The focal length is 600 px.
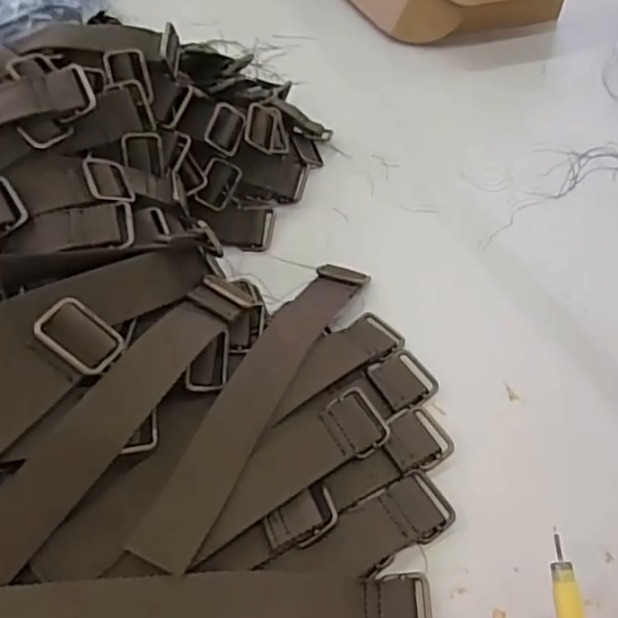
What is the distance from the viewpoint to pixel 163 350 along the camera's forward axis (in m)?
0.38

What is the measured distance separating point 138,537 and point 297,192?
323 mm

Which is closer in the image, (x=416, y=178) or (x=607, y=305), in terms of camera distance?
(x=607, y=305)

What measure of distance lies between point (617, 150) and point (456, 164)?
0.19 metres

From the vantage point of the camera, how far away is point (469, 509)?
0.39m

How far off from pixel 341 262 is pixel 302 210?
0.07 meters

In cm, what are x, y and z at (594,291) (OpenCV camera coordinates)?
(24.3, -1.4, 48.3)

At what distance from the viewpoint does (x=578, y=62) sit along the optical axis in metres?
0.72

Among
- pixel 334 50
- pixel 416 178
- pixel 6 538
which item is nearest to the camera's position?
pixel 6 538

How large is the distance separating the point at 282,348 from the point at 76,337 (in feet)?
0.43

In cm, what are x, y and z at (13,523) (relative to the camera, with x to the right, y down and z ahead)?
(-15.3, 11.1, 34.8)

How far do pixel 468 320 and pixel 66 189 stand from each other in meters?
0.31

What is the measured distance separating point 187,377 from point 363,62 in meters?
0.49

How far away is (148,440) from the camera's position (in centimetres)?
37.3

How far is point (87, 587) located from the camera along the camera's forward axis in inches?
13.80

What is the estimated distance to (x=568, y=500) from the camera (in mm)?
383

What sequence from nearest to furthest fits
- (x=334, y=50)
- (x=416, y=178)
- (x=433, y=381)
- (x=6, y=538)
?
(x=6, y=538) → (x=433, y=381) → (x=416, y=178) → (x=334, y=50)

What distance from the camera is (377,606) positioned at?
0.34m

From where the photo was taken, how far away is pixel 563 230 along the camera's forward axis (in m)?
0.53

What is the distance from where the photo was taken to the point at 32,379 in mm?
353

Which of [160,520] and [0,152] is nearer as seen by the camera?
[160,520]

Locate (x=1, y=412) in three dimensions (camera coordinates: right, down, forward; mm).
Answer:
(-163, 54, 352)

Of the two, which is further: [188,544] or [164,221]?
[164,221]
